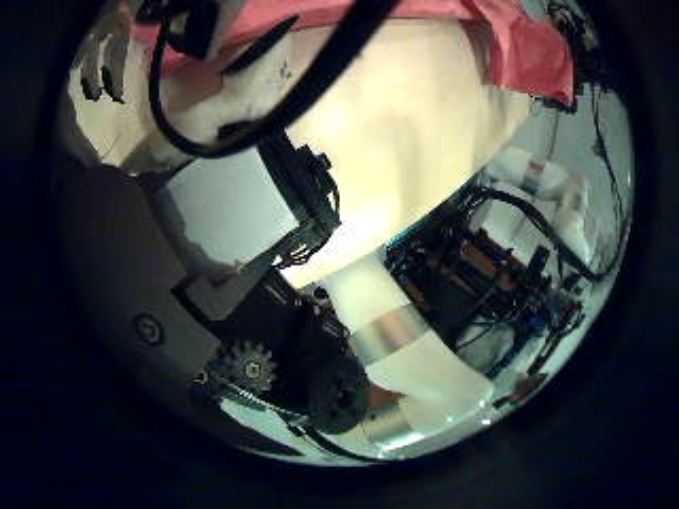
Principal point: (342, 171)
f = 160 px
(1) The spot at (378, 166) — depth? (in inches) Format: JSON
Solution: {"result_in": 5.7}
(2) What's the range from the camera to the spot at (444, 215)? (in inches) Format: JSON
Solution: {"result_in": 12.8}
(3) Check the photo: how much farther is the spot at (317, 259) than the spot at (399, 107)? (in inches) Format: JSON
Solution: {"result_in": 1.3}
